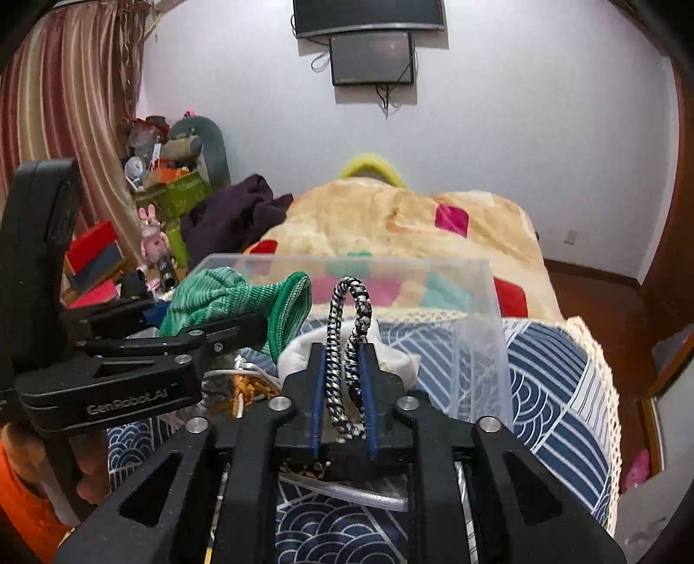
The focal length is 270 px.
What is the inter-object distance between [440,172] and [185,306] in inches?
54.81

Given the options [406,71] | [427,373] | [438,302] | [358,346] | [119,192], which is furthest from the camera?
[119,192]

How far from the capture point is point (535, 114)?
853 mm

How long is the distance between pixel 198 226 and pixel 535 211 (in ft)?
5.25

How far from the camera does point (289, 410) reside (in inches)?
2.92

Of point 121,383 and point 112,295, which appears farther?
point 112,295

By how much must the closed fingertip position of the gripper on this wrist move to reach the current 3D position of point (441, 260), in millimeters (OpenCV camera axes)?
(74, -57, 56)

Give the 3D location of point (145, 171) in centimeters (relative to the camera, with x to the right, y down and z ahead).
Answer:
(-123.8, -74.6, 127.1)

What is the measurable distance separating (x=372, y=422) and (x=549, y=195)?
163.1 centimetres

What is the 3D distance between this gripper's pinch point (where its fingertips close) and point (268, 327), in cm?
4.9

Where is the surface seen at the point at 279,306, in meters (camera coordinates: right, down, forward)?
(-0.034, 0.011, 0.152)

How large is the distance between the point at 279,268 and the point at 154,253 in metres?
0.93

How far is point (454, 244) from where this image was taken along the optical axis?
20.20 inches

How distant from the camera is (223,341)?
119 mm

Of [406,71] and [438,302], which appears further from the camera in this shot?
[406,71]

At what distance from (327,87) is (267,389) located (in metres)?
1.46

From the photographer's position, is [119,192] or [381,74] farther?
[119,192]

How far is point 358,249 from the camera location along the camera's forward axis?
0.56 meters

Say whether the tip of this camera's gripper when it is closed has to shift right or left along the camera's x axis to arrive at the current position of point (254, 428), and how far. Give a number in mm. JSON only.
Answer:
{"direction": "left", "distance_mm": 25}

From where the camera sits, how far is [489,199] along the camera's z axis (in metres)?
0.62

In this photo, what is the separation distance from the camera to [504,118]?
3.086 ft

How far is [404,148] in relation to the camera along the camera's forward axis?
3.990 ft

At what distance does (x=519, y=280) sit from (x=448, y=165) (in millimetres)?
995

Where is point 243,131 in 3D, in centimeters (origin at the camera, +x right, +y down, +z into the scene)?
(-57.2, -94.2, 134.6)

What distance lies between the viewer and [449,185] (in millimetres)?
1264

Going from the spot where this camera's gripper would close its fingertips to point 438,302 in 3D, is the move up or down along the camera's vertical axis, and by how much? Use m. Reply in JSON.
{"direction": "up", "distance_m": 0.025}

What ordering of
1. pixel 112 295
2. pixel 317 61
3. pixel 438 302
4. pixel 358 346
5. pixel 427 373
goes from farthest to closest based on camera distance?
pixel 317 61 > pixel 112 295 > pixel 438 302 > pixel 427 373 > pixel 358 346
